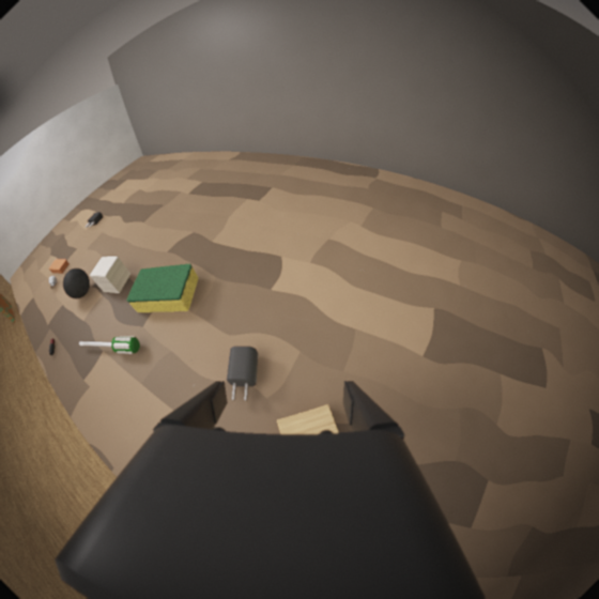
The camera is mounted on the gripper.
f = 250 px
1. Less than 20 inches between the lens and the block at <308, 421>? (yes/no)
yes
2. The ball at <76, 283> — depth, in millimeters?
Depth: 319 millimeters.
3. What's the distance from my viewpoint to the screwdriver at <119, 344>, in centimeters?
26.7 centimeters, roughly.
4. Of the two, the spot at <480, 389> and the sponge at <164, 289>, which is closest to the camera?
I'd say the spot at <480, 389>.
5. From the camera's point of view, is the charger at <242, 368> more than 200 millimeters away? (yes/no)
yes
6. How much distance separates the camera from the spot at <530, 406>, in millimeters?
It's 198 millimeters away.
